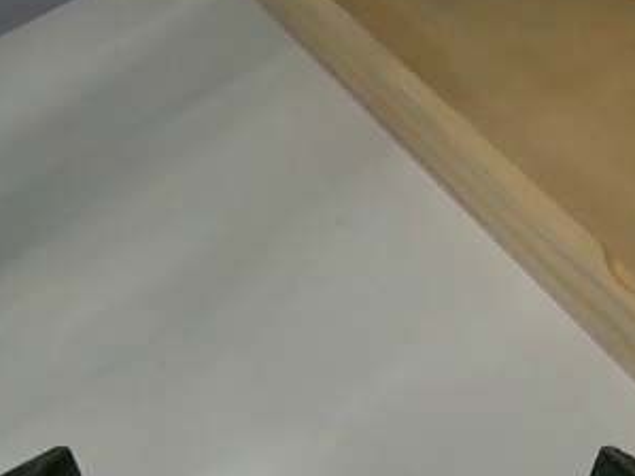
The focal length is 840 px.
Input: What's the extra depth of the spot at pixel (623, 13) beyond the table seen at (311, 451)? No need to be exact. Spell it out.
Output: One hundred eighty-five millimetres
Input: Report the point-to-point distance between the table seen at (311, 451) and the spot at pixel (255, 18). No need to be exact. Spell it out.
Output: Three hundred eighty-four millimetres
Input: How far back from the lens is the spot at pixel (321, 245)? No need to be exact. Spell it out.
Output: Five hundred thirty-nine millimetres
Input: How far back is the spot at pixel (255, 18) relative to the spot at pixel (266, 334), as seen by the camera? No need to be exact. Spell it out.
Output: One hundred ninety-five millimetres
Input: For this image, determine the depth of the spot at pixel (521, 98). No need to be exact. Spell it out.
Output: Five hundred ninety-two millimetres
